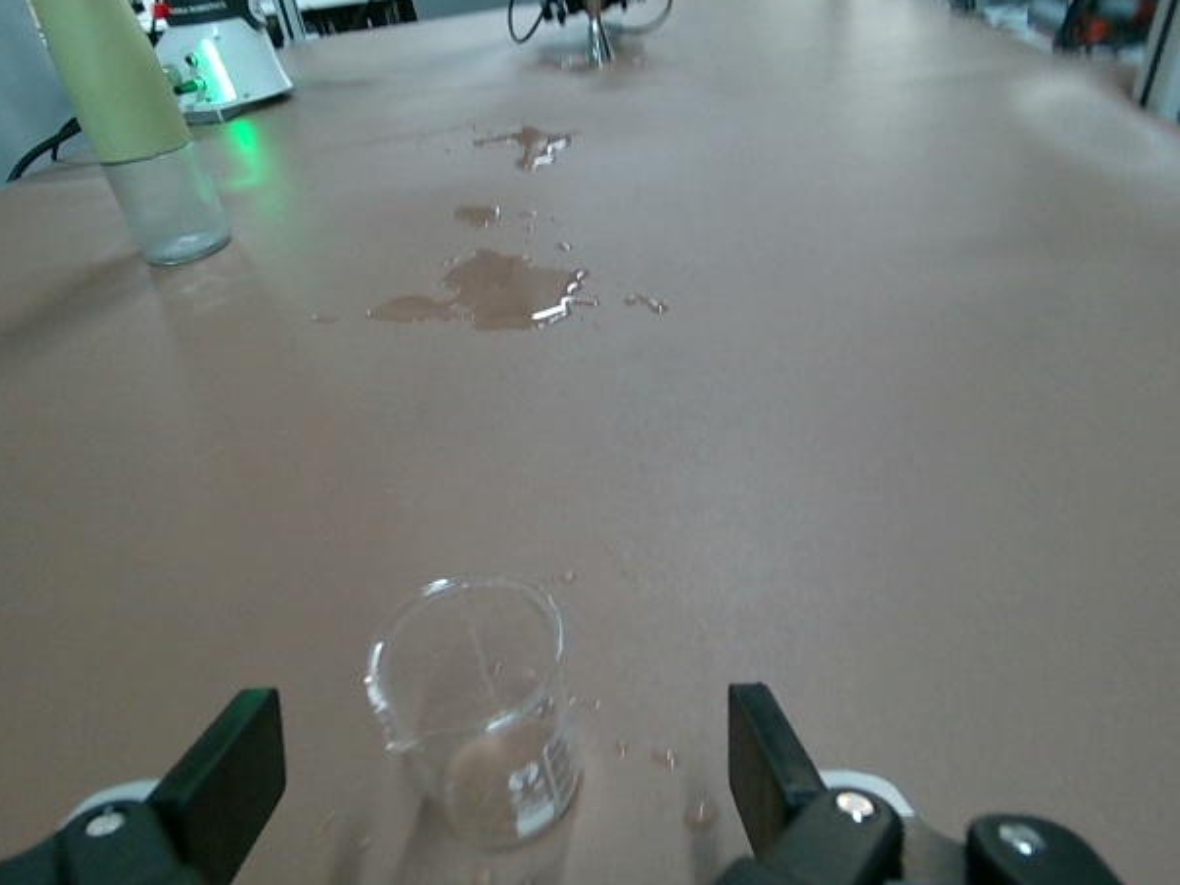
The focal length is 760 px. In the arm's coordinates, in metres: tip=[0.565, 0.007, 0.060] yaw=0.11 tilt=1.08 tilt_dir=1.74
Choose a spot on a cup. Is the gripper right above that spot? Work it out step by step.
Cup: at (464, 684)
Where the gripper would land: (550, 854)
Offset right in the image ≈ -0.028 m
Offset up in the image ≈ 0.056 m
Image right, in the arm's axes = (cos(yaw), sin(yaw)) = (cos(0.11), sin(0.11)) = (0.994, 0.110)
Image up, in the arm's axes = (-sin(yaw), cos(yaw)) = (-0.110, 0.994)
Move = offset right × image right + offset up × image up = -0.028 × (0.994, 0.110) + 0.056 × (-0.110, 0.994) = (-0.034, 0.053) m
Target = tip + move = (0.565, 0.007) + (-0.034, 0.053) = (0.531, 0.060) m
Distance to move = √((-0.034)² + 0.053²) = 0.063 m
Lined up (within 0.02 m)? 0.063 ≥ 0.02, so no
